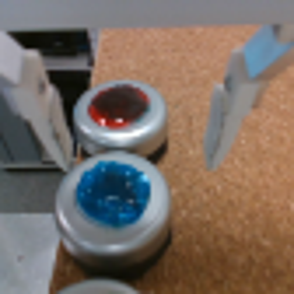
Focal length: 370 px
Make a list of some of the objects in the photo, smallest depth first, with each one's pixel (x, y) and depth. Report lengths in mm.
1. round silver metal tin: [99, 250]; 195 mm
2. silver tin with blue gel: [113, 208]; 201 mm
3. round silver metal tin: [145, 134]; 250 mm

